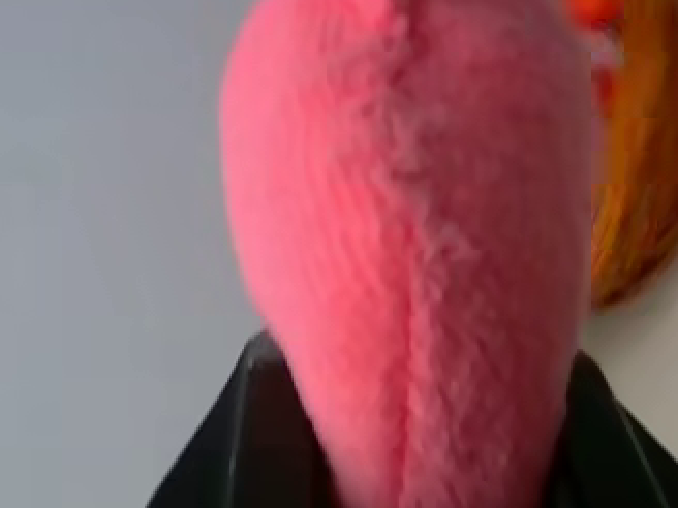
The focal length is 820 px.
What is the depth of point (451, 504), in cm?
6.4
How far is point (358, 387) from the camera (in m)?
0.063
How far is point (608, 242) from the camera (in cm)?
37.8
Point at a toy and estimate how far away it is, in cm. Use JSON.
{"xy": [414, 304], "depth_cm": 6.0}
